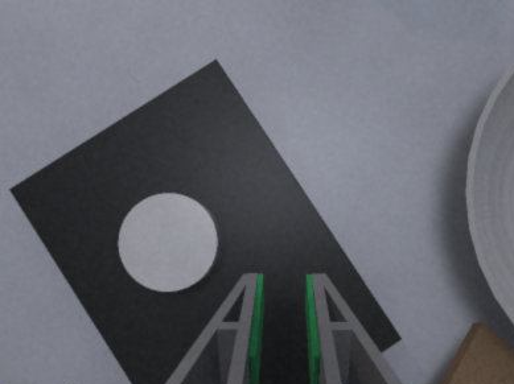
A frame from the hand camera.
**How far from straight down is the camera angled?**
7 deg.

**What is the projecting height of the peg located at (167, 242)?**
1.4 cm.

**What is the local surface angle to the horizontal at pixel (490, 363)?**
21 deg.

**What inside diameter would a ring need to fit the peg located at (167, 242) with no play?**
4.6 cm.

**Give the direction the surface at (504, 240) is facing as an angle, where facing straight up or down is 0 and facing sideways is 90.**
35 deg.

